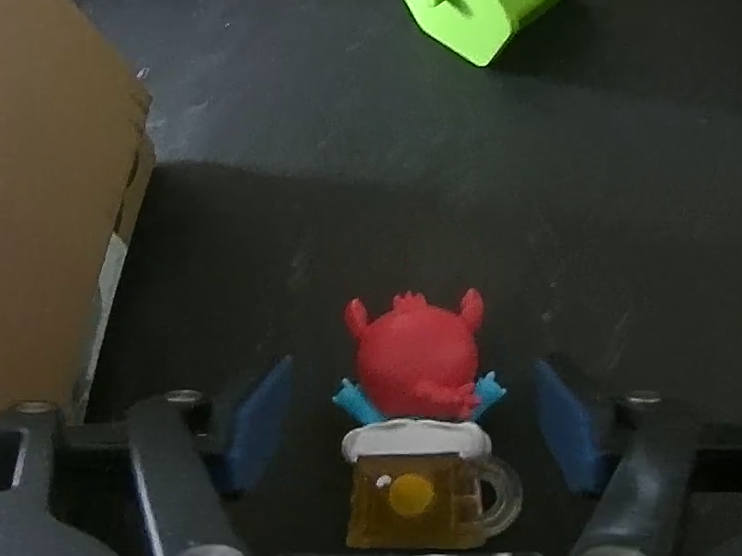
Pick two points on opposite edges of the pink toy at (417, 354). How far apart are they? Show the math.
Real span ≈ 2.2 cm
Endpoints: (356, 354), (477, 354)
Span in the image = 477 − 356 = 121 px
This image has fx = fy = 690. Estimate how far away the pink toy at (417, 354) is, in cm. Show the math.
Distance = focal length × real span ÷ span in the image = 690 × 2.2 ÷ 121 = 12.5 cm
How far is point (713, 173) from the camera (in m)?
0.173
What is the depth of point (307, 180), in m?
0.198
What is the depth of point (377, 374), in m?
0.121
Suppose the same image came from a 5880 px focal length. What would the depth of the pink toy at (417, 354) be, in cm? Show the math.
Distance = focal length × real span ÷ span in the image = 5880 × 2.2 ÷ 121 = 106.9 cm
